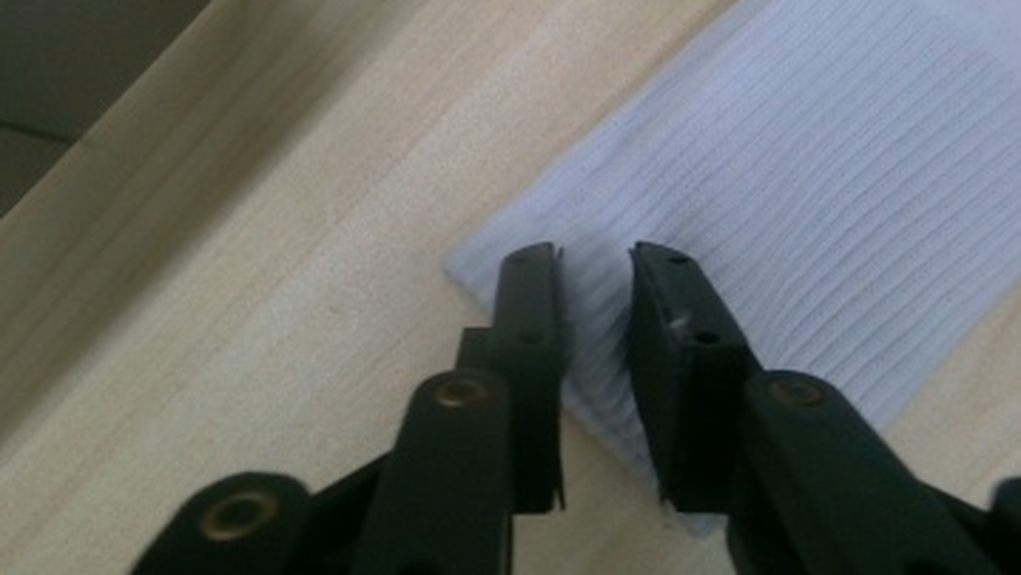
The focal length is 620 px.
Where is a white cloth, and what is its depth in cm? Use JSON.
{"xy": [874, 140], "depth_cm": 12.7}
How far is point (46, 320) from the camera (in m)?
0.121
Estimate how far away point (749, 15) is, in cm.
12.7
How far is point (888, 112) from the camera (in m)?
0.128
